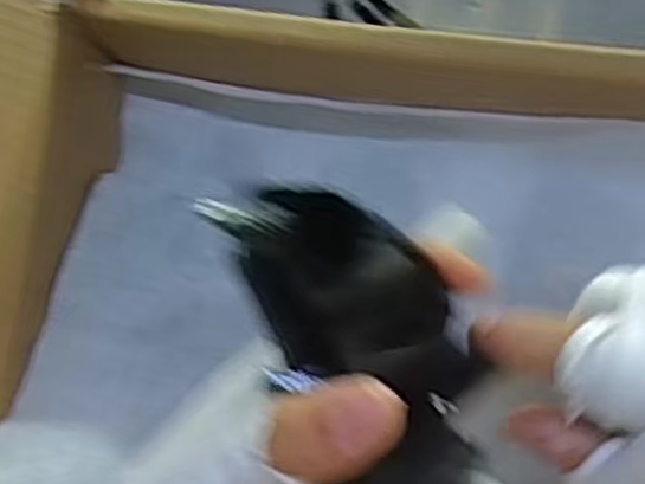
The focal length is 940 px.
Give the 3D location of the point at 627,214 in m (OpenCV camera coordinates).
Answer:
(0.145, -0.013, 0.427)

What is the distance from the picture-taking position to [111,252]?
18.05 inches

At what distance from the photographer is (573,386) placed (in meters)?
0.254

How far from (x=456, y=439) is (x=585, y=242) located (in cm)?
15.8

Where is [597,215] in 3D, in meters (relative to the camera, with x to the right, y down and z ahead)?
(0.130, -0.012, 0.429)

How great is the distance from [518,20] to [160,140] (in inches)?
7.59

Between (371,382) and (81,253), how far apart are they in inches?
10.00

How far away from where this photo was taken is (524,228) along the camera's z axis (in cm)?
43.0

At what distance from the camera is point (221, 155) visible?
486 millimetres

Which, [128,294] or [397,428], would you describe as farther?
[128,294]

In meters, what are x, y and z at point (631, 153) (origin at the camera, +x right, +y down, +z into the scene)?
(0.153, -0.044, 0.445)

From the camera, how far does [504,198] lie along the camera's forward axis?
44.0 centimetres

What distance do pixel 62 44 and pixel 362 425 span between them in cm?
27.9

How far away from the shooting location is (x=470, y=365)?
11.62 inches

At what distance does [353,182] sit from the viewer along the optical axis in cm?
45.5

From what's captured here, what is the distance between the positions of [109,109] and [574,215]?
23.1cm

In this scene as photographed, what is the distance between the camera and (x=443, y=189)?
447 millimetres

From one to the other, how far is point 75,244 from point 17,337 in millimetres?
49

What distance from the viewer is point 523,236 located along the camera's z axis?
0.428 m
